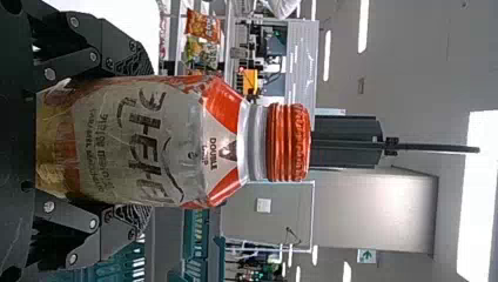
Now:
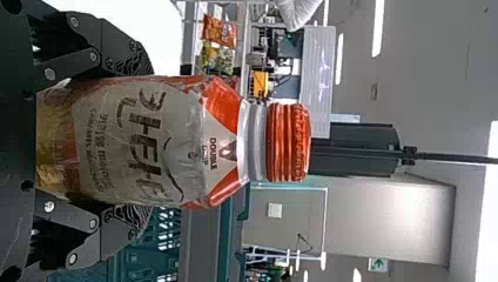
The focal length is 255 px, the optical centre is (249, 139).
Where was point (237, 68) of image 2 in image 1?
[222, 63]
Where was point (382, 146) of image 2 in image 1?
[366, 138]
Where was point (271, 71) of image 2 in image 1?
[261, 68]
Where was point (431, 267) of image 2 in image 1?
[417, 256]
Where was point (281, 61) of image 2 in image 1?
[270, 59]
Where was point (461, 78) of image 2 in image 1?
[441, 71]
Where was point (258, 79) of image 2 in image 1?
[248, 77]
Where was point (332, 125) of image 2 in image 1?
[317, 118]
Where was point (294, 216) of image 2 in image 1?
[282, 211]
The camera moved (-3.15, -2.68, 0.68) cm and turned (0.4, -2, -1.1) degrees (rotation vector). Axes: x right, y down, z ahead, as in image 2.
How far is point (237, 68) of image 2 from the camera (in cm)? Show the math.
Match in image 1: (222, 63)
Lens distortion: small
With the camera's turn undone = (222, 63) rotated by (-0.4, 2, 1.1) degrees = (232, 65)
Disparity in x = 232 − 237 = -5 px, too small to triangulate
Depth by eye ≈ 172.4 cm
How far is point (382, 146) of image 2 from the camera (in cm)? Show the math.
Match in image 1: (366, 138)
Lens distortion: small
With the camera's turn undone = (366, 138) rotated by (-0.4, 2, 1.1) degrees = (377, 142)
Disparity in x = 377 − 382 = -5 px, too small to triangulate
Depth by eye ≈ 153.0 cm
